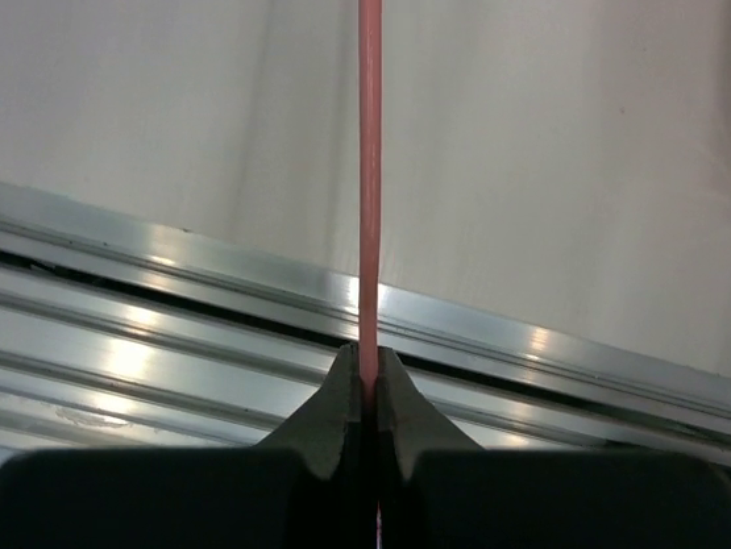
Operator: If you measured straight from the point at x=561, y=121 to the point at x=688, y=229 with a ruler, what would you get in inches? No need to be exact.
Robot: The distance is about 4 inches.
Operator: If you measured straight from the point at x=169, y=77 to the point at x=185, y=386 with a ruler, what would you get in inches? No need to be exact.
Robot: The distance is about 6 inches.
Operator: If you measured straight from the point at x=182, y=217 to the point at x=45, y=152 with a ruler, what would you get in inches? No need to be exact.
Robot: The distance is about 3 inches.
